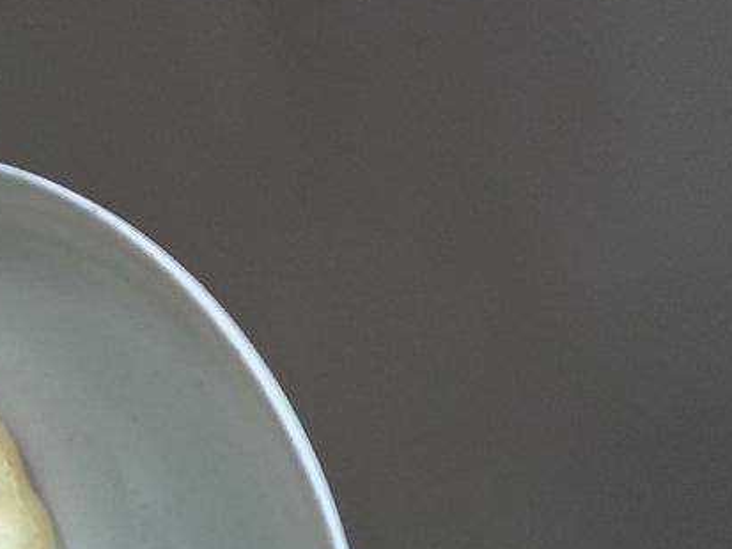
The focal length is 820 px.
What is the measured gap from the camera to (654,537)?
0.31m

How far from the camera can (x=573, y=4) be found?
30.2 cm

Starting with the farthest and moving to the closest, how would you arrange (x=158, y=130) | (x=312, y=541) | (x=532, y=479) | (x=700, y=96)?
(x=158, y=130) > (x=532, y=479) > (x=700, y=96) > (x=312, y=541)

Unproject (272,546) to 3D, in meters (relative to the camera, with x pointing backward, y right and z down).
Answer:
(-0.177, -0.020, 0.058)

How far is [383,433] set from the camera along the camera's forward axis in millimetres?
332

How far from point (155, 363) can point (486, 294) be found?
16.5 cm

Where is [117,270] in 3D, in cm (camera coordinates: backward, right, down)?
(-17.8, -5.5, -0.1)

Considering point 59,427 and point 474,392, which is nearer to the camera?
point 59,427

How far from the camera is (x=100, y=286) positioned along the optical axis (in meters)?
0.18

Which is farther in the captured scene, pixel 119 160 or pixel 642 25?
pixel 119 160

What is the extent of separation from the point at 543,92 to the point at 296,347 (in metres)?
0.14

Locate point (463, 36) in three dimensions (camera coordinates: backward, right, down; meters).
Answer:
(-0.312, 0.037, -0.091)

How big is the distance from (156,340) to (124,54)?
0.681ft

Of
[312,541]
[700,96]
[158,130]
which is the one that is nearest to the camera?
[312,541]

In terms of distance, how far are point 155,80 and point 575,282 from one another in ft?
0.63

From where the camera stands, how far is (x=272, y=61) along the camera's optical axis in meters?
0.33

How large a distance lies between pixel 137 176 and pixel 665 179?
0.21 m

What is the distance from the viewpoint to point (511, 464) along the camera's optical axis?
12.69 inches

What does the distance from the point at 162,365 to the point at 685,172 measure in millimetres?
204

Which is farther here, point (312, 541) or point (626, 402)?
point (626, 402)

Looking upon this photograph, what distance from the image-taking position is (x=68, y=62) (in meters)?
0.35

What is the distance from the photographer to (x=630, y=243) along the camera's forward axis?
0.30 m

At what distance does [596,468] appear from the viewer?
1.035ft
